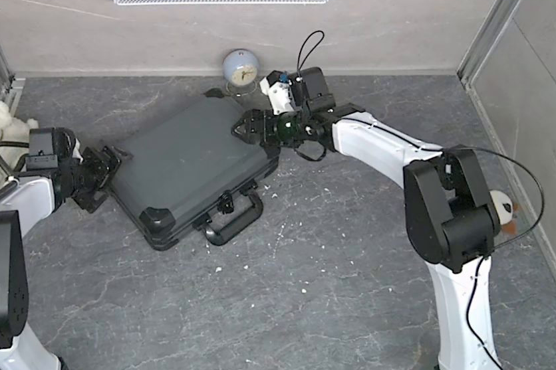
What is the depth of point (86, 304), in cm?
87.1
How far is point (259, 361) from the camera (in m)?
0.809
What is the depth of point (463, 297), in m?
0.602
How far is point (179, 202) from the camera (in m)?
0.883
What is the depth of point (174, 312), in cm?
86.4
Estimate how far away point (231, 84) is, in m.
1.184
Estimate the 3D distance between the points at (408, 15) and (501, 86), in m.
0.281
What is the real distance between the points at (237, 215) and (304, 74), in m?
0.324
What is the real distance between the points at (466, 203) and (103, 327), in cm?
61.9
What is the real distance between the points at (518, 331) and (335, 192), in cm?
38.9
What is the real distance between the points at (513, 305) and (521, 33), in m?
0.584
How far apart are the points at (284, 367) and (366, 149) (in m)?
0.399
